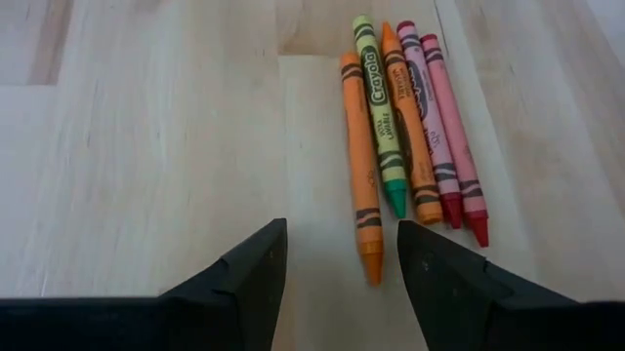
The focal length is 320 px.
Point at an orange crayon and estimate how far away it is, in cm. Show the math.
Location: (354, 100)
Endpoints: (350, 52), (374, 285)
Apparent span = √((374 − 350)² + (285 − 52)²) = 234 px
True span ≈ 9.2 cm
Depth = focal length × true span ÷ apparent span = 320 × 9.2 ÷ 234 = 12.6 cm
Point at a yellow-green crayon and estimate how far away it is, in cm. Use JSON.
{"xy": [389, 151], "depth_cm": 11.8}
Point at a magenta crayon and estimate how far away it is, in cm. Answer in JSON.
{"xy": [445, 175], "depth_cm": 11.7}
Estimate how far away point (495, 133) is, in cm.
13.2
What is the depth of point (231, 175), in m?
0.116
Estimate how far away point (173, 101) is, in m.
0.124
